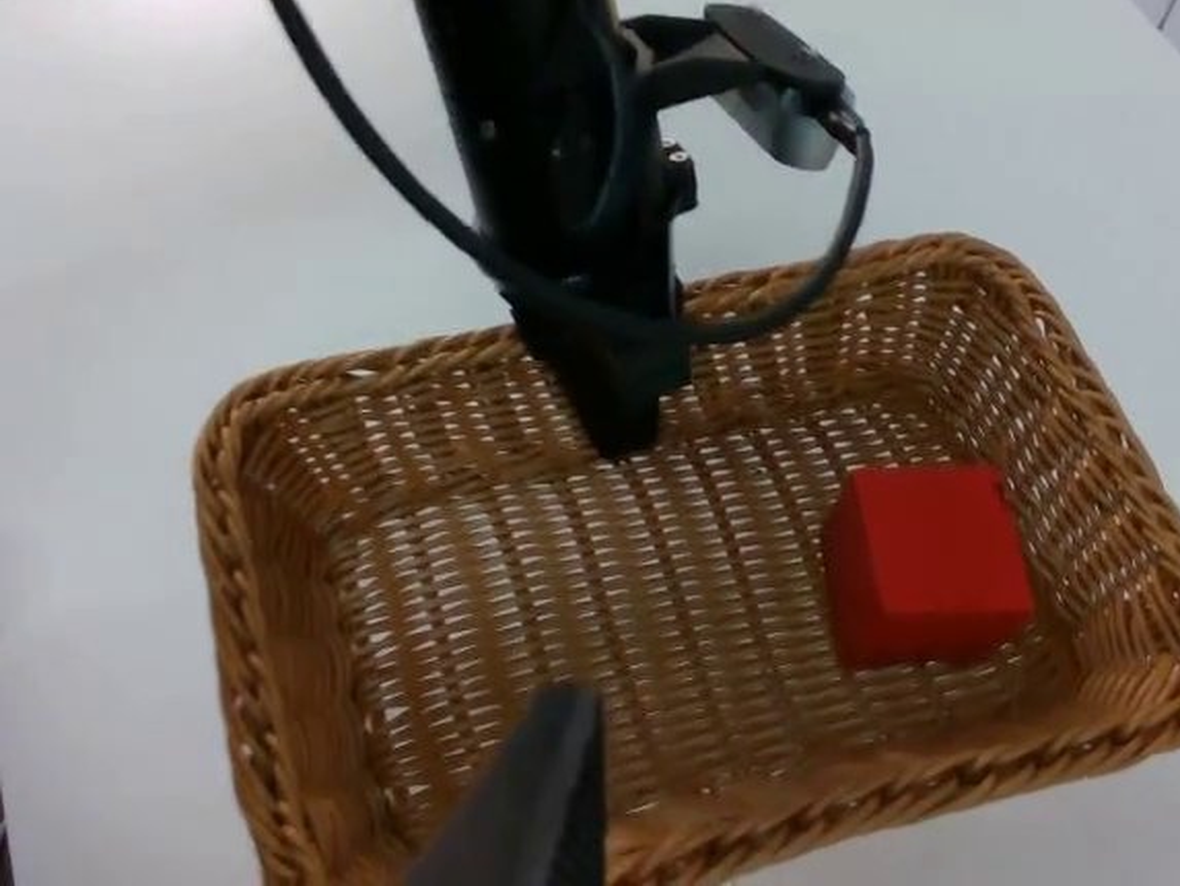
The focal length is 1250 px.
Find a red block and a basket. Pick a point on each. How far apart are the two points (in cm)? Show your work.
Red block: at (927, 575), depth ≈ 45.4 cm
Basket: at (423, 547), depth ≈ 50.5 cm
Gap across the image ≈ 19.2 cm
Depth gap = 50.5 − 45.4 = 5.1 cm
Distance = √(gap across the image² + depth gap²) = √(19.2² + 5.1²) = 19.9 cm
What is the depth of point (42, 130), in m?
0.626
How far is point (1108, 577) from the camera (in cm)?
45.9
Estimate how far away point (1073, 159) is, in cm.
69.5
